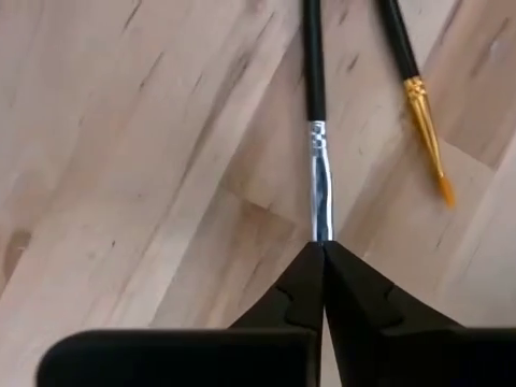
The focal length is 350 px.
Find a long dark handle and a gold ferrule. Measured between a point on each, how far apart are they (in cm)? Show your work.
Long dark handle: pixel (314, 71), depth: about 11.2 cm
Gold ferrule: pixel (414, 87), depth: about 11.8 cm
Difference in the image plane: about 3.5 cm
Depth difference = 11.8 - 11.2 = 0.6 cm
Distance = sqrt(difference in the image plane^2 + depth difference^2) = sqrt(3.5^2 + 0.6^2) = 3.6 cm
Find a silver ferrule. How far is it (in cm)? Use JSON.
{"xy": [321, 176], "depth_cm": 11.6}
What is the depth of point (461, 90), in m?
0.123
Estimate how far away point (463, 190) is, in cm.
12.6
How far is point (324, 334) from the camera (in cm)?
12.1
